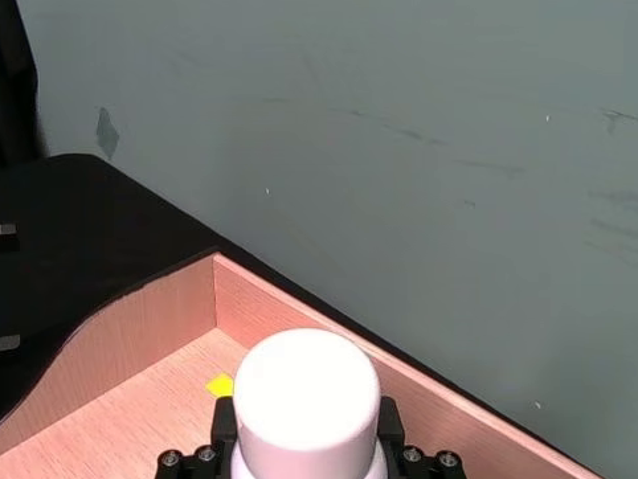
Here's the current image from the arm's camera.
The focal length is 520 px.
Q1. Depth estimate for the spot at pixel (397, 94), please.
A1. Estimated at 36.9 centimetres.

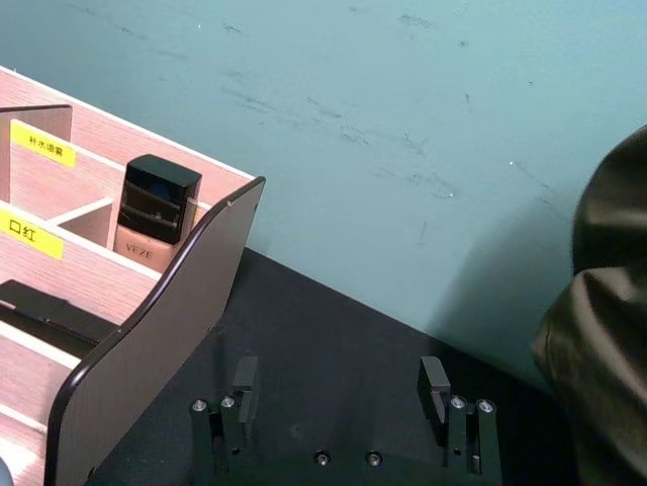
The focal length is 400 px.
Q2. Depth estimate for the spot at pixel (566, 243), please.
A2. Estimated at 39.6 centimetres.

